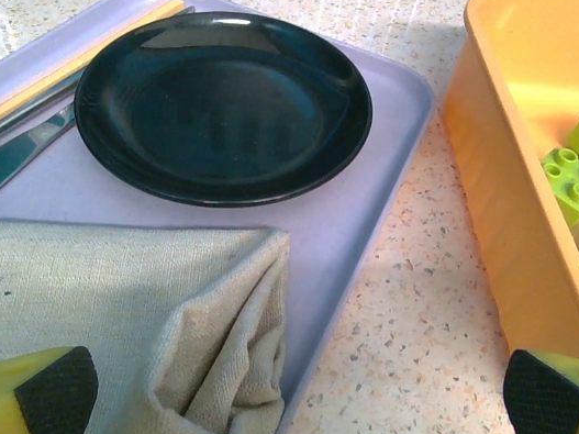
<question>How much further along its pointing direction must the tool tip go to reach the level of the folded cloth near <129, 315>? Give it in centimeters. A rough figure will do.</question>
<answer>5 cm</answer>
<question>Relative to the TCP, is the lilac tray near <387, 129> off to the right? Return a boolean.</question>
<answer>true</answer>
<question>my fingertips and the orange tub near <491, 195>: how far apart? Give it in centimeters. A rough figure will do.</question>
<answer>13 cm</answer>
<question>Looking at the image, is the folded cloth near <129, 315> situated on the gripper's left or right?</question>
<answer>left</answer>
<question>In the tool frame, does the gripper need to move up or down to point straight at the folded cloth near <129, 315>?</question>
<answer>down</answer>
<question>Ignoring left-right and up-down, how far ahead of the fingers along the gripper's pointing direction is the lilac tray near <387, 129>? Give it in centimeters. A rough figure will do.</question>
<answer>18 cm</answer>
